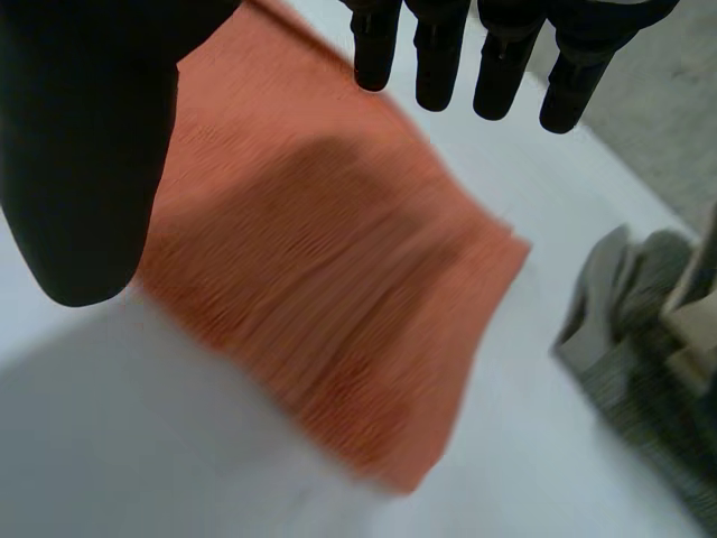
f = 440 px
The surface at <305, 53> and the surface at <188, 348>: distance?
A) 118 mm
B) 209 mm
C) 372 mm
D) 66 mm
B)

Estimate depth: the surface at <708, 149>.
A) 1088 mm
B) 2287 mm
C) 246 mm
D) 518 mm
D)

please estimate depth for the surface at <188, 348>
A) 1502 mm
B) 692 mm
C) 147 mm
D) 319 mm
C)

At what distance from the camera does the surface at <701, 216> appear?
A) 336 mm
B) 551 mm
B)

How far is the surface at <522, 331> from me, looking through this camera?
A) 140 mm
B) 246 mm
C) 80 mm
B)

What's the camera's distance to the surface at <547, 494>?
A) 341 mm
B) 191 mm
B)

